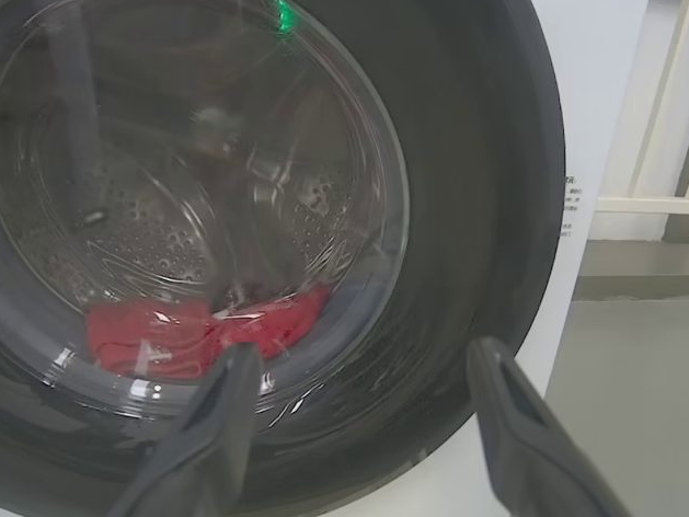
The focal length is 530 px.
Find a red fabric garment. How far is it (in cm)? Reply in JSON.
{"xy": [151, 339], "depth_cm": 42.5}
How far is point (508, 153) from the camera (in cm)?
31.3
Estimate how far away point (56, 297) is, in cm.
40.9
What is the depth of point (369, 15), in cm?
28.3
